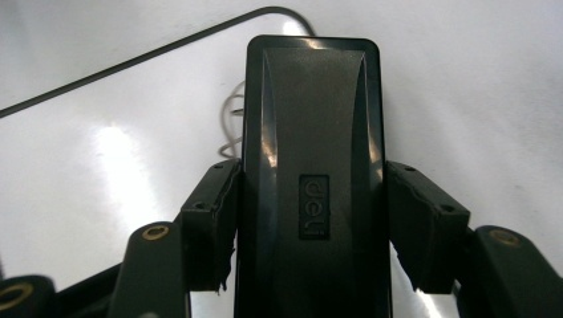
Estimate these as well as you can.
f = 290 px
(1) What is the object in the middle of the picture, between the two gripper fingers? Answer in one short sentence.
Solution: It looks like a whiteboard eraser with the word "deli" on it.
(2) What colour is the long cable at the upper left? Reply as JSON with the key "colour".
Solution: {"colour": "black"}
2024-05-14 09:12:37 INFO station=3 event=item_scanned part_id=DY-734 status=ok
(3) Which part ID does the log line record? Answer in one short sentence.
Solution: The part ID recorded is DY-734.
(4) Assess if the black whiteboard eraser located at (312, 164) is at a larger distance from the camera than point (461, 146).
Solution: No
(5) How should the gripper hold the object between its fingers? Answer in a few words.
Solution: Firmly, by its two long sides.
